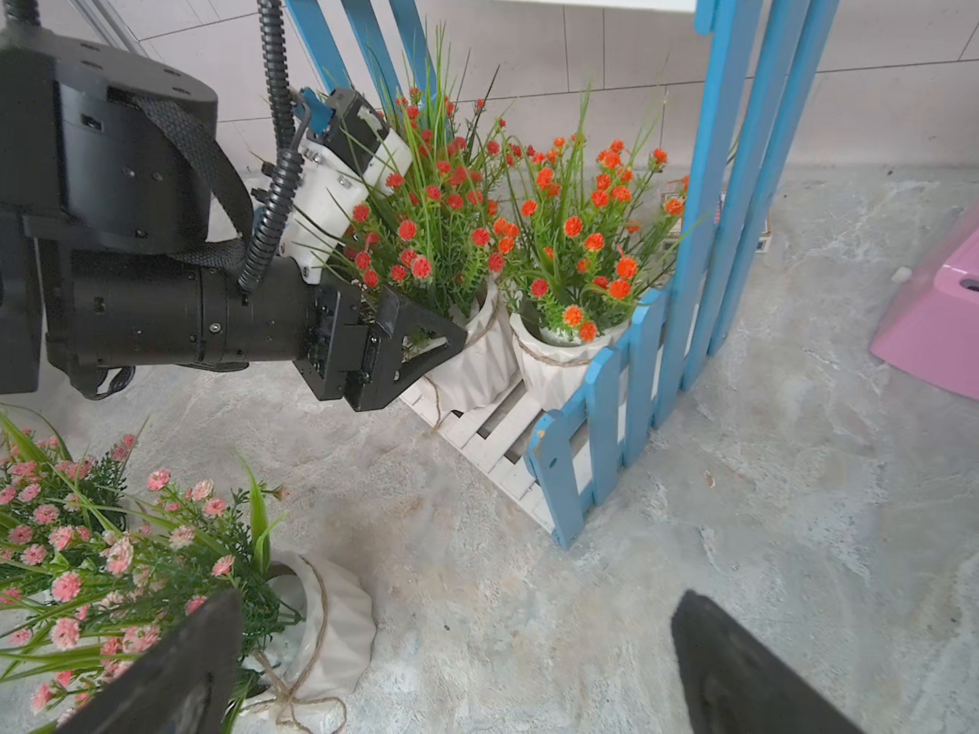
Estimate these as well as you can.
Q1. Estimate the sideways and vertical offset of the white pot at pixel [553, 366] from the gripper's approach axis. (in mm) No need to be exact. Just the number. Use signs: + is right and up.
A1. [63, -58]

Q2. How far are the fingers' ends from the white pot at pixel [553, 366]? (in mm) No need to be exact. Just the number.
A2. 227

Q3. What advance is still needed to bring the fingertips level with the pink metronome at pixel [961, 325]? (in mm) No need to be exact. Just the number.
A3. 193

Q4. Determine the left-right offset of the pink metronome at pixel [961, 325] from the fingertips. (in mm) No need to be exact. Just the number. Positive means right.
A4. 307

